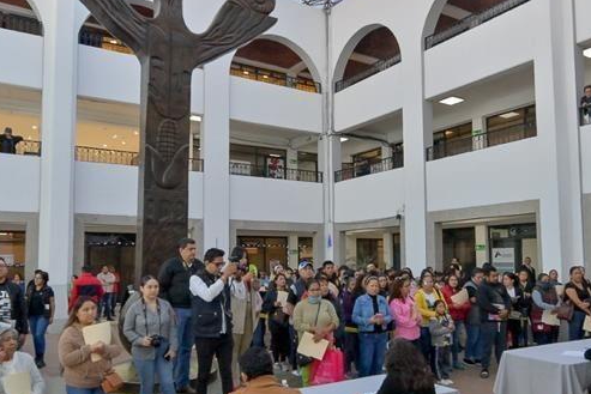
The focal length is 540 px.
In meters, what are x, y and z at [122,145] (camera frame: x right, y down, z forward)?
(-6.27, -1.83, 19.85)

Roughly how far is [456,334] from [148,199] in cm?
562

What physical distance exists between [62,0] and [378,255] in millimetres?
14774

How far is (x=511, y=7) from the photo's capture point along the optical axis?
1474 centimetres

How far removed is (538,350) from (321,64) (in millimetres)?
16301

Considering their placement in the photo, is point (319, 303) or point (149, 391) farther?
point (319, 303)

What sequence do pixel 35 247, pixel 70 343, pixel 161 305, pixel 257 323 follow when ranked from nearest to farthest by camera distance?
pixel 70 343 → pixel 161 305 → pixel 257 323 → pixel 35 247

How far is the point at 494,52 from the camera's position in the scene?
1459cm

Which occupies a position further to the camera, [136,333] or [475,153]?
[475,153]

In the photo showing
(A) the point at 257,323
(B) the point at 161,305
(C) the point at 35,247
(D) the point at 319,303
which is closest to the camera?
(B) the point at 161,305

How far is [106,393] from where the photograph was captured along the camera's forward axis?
4.73m

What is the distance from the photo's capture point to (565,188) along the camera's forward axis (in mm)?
12506

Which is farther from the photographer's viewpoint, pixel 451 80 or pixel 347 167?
pixel 347 167

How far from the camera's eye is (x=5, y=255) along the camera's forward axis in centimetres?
1599

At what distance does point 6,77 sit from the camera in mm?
15136

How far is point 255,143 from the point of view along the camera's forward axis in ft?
71.5

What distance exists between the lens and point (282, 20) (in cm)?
1989

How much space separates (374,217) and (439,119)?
4.12 m

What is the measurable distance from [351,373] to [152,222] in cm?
367

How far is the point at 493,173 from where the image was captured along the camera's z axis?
14.4 metres

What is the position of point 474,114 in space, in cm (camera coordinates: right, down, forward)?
(579, -264, 1767)

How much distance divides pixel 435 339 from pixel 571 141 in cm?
720

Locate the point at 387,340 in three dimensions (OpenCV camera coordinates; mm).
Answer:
(1283, 2007, 7403)
